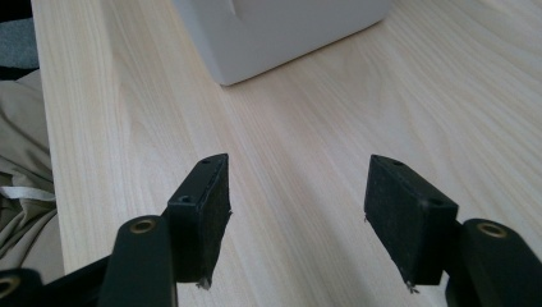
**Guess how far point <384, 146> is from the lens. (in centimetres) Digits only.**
19.0

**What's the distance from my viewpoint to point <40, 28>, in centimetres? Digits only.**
27.9

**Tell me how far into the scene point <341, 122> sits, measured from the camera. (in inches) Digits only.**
7.9

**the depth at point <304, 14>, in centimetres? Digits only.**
18.6

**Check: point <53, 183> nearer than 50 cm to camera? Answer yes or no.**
Yes.

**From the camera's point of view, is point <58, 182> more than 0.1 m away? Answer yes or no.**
Yes.

